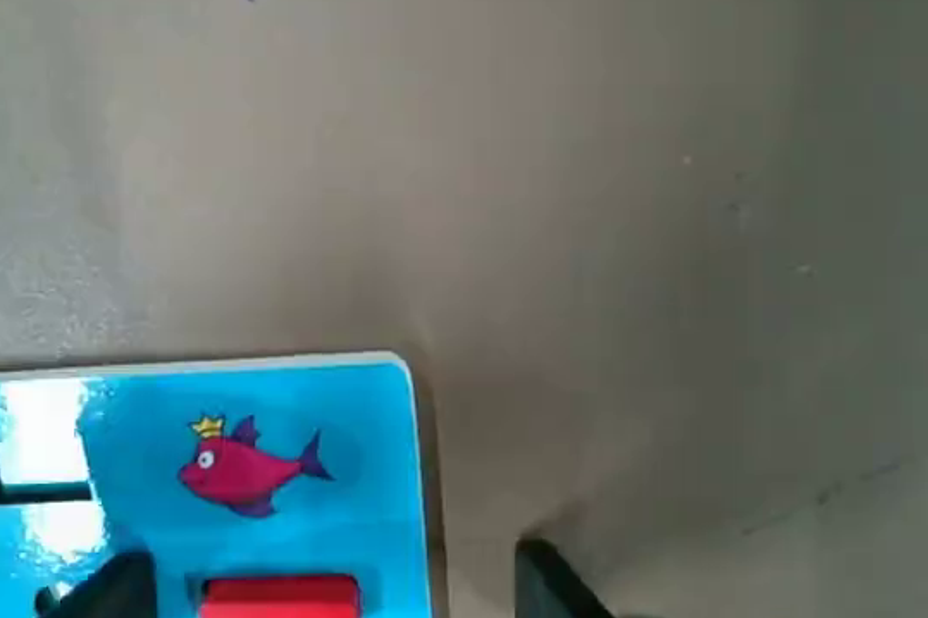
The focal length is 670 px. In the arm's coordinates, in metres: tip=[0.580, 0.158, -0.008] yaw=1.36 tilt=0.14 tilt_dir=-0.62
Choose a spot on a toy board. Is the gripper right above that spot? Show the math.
Toy board: pixel (111, 458)
Going straight down, the gripper lands at: (342, 541)
Gap right in the picture ≈ -0.046 m
Gap up in the picture ≈ 0.027 m
Picture right, in the arm's axes = (cos(yaw), sin(yaw)) = (cos(1.36), sin(1.36)) = (0.209, 0.978)
Picture up, in the arm's axes = (-sin(yaw), cos(yaw)) = (-0.978, 0.209)
Move = gap right × picture right + gap up × picture up = -0.046 × (0.209, 0.978) + 0.027 × (-0.978, 0.209) = (-0.036, -0.039) m
Goal = tip + move = (0.580, 0.158) + (-0.036, -0.039) = (0.544, 0.119) m
Length of the move = √((-0.036)² + (-0.039)²) = 0.053 m
Lined up (within 0.02 m)? 0.053 ≥ 0.02, so no
